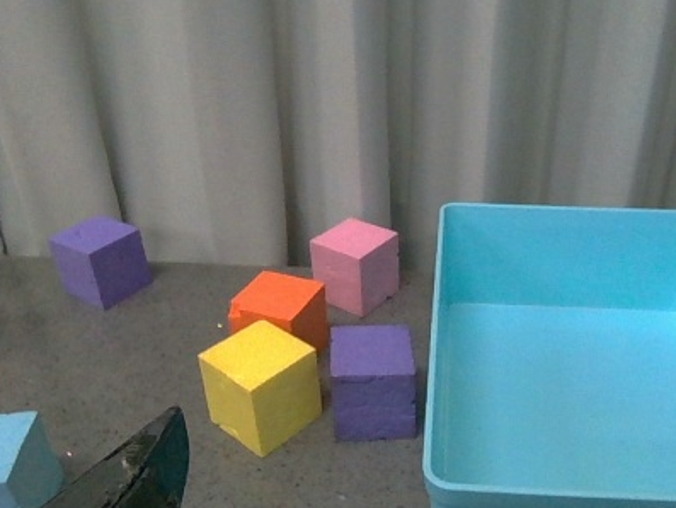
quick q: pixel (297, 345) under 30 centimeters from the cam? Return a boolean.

False

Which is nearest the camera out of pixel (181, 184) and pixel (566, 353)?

Pixel (566, 353).

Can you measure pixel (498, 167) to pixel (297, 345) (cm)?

About 29.2 centimeters.

